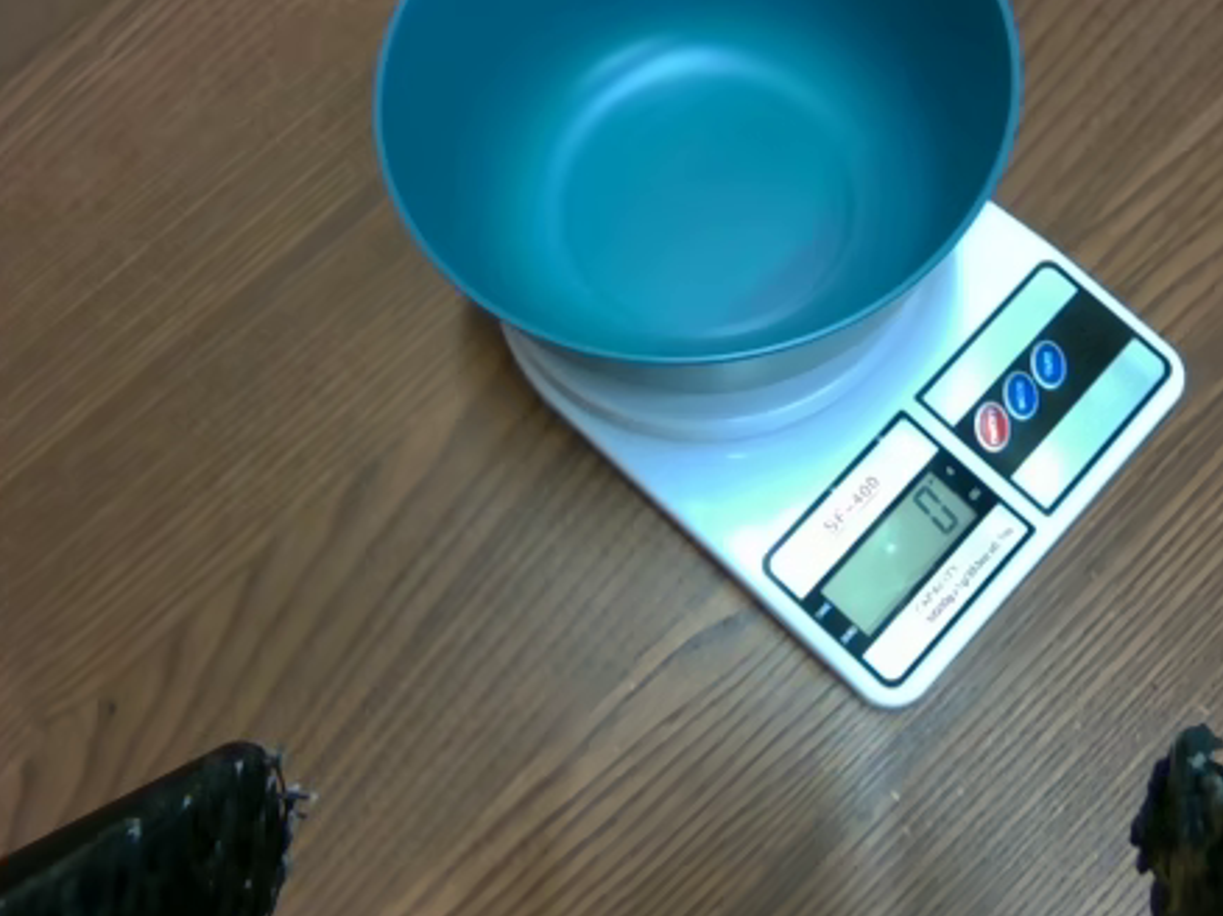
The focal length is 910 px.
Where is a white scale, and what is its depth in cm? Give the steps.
Location: (880, 478)
Endpoints: (692, 534), (999, 209)
Span in pixels = √((999 - 692)² + (534 - 209)²) = 447 px
Actual span ≈ 15.0 cm
Distance = focal length · actual span / span in pixels = 910 · 15.0 / 447 = 30.5 cm
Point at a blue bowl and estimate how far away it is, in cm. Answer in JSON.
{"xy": [696, 149], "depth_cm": 29.8}
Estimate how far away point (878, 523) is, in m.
0.278
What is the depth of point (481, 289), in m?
0.236
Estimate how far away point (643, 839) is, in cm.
27.5
